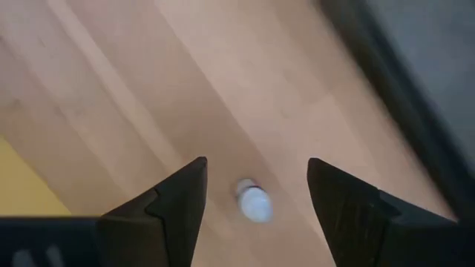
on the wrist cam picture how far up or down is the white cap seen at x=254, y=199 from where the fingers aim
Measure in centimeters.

3.0cm down

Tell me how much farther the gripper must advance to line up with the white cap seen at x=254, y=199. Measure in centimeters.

approximately 2.3cm

